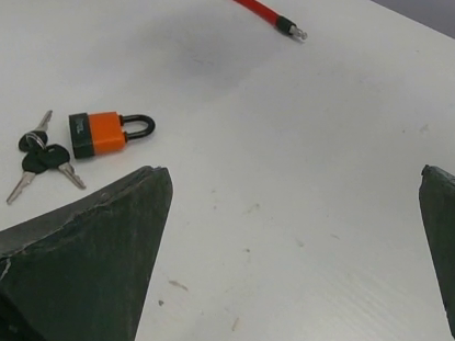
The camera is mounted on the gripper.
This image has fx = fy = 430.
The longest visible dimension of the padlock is 7 cm.
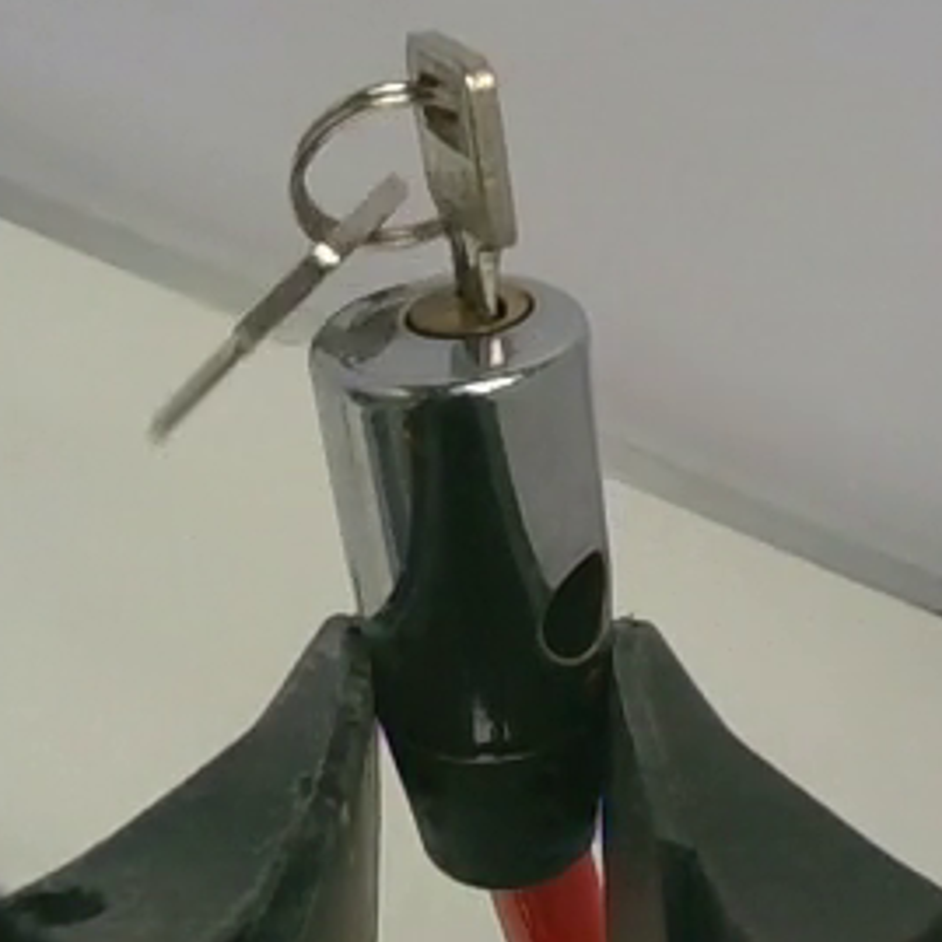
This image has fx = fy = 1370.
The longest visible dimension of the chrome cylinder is 6 cm.
